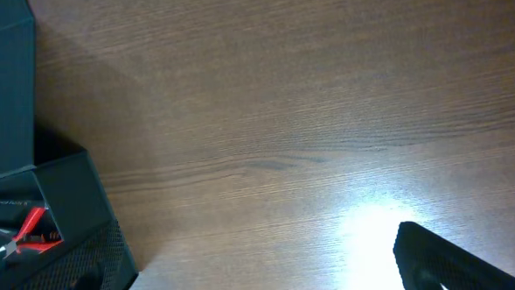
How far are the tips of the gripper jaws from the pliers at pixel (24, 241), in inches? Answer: roughly 16 inches
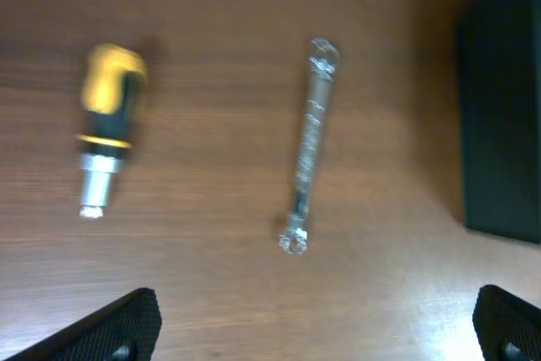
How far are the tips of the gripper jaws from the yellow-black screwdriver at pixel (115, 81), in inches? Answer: roughly 8 inches
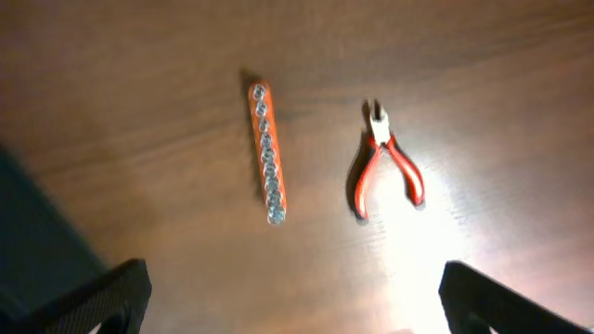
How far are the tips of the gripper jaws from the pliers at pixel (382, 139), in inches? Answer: roughly 8 inches
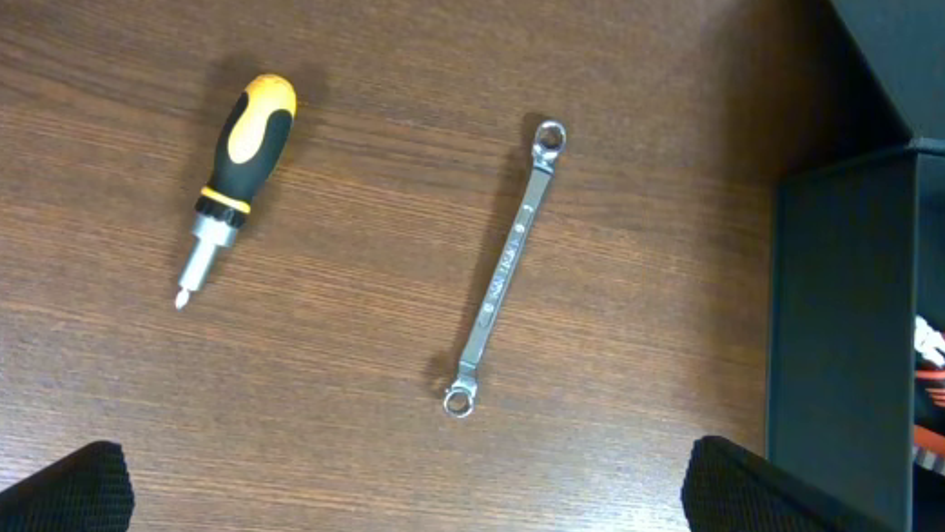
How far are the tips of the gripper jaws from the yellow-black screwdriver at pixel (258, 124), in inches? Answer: roughly 8 inches
